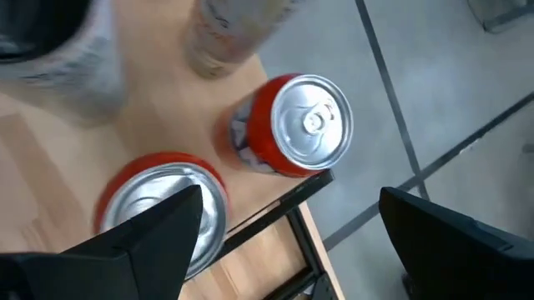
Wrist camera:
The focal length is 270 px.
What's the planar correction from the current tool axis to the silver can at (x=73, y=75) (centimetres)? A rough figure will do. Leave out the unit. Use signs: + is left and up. (8, 5)
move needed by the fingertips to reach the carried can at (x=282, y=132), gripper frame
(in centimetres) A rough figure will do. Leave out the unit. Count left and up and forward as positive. (0, 1, 5)
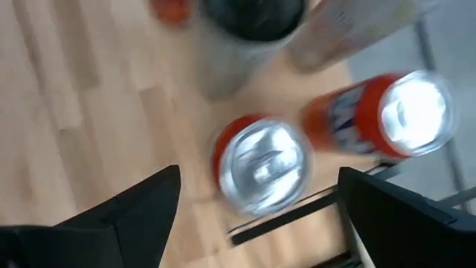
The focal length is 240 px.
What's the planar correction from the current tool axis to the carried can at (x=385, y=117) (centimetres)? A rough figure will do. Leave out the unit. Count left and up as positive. (-8, 1)
